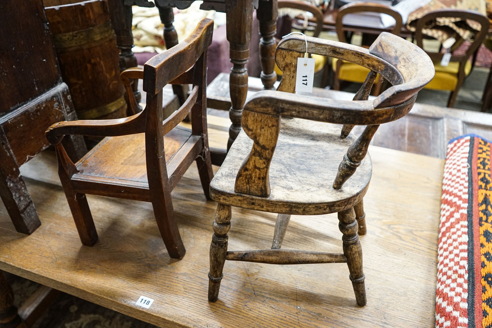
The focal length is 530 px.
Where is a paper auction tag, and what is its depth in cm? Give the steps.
Pixel: (305, 75)
Edges: (303, 91), (306, 58)
Size in pixels = sqrt((306 - 303)**2 + (91 - 58)**2) = 33 px
Actual size ~ 7.2 cm
Distance from the camera = focal length * actual size / size in pixels = 530 * 7.2 / 33 = 115.6 cm
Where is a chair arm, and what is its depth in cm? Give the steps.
Pixel: (325, 107)
Edges: (247, 103), (406, 113)
Size in pixels = sqrt((406 - 247)**2 + (113 - 103)**2) = 159 px
Actual size ~ 27.0 cm
Distance from the camera = focal length * actual size / size in pixels = 530 * 27.0 / 159 = 90.0 cm
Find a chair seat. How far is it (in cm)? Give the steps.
Pixel: (297, 172)
Edges: (210, 184), (371, 164)
Size in pixels = sqrt((371 - 210)**2 + (184 - 164)**2) = 162 px
Actual size ~ 32.7 cm
Distance from the camera = focal length * actual size / size in pixels = 530 * 32.7 / 162 = 107.0 cm
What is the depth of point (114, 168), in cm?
118.2
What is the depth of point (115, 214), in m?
1.400
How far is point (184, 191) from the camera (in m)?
1.495
